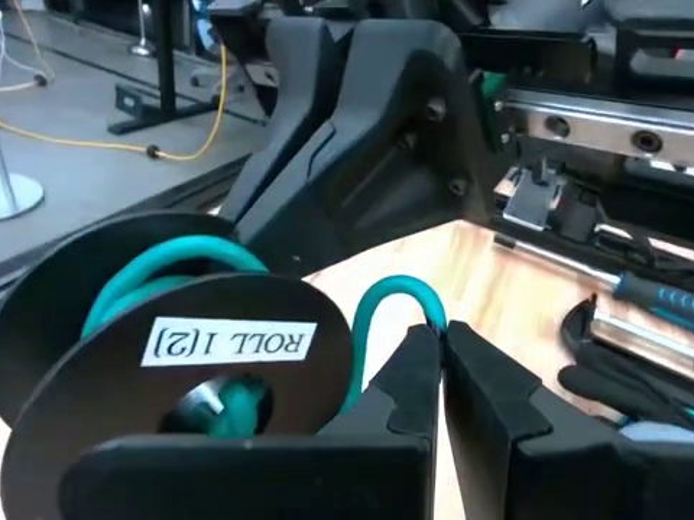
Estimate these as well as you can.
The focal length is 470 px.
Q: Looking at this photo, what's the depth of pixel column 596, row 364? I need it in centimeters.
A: 33.9cm.
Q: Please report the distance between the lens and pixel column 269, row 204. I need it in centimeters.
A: 11.7cm.
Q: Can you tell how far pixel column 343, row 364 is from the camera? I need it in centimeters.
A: 10.7cm.
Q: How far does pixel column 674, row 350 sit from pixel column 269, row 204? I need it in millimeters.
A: 435mm.
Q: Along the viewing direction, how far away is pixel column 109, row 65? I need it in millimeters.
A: 3524mm.
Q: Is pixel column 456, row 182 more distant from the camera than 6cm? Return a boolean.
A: True
